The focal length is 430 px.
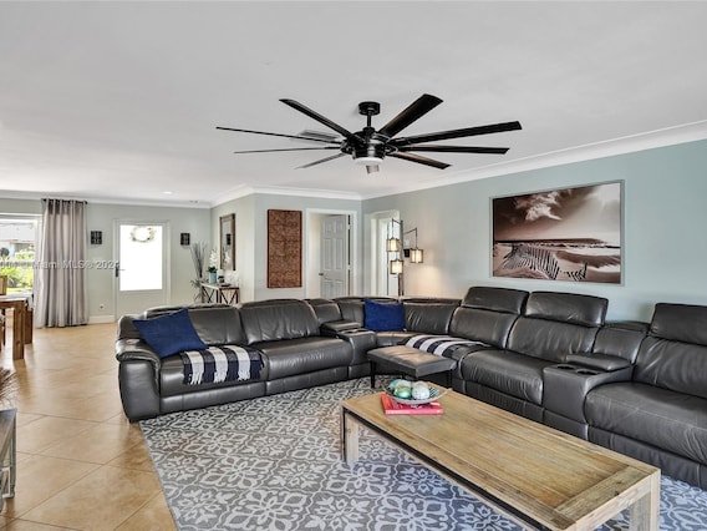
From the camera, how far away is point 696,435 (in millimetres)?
2401

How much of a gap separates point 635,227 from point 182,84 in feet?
12.5

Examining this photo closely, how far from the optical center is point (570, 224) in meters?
4.32

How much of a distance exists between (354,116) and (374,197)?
4.06m

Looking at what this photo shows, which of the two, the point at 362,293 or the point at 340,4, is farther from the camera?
the point at 362,293

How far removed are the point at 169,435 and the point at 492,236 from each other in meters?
3.92

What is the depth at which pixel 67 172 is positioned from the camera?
5.54m

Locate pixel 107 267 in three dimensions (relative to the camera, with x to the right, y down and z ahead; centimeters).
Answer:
(-477, 4, 846)

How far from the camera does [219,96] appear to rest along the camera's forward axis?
281 cm

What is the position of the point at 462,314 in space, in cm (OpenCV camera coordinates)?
(122, 55, 484)

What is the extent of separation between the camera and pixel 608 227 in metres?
4.02

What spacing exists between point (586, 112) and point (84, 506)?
13.2ft

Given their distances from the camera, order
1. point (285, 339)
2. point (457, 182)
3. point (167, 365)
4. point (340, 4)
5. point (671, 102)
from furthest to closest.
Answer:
point (457, 182) > point (285, 339) > point (167, 365) > point (671, 102) > point (340, 4)

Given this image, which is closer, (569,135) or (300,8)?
(300,8)

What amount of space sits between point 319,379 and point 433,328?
150 cm

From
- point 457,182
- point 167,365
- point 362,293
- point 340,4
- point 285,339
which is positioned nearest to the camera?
point 340,4

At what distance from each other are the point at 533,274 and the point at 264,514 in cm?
364

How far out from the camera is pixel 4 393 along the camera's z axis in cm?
239

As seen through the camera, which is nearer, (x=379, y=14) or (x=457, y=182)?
(x=379, y=14)

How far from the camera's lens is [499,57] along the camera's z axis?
2.26 metres

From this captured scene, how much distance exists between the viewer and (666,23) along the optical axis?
1919mm

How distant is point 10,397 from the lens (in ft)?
13.1

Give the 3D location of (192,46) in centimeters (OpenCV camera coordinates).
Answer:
(-79, -107, 214)
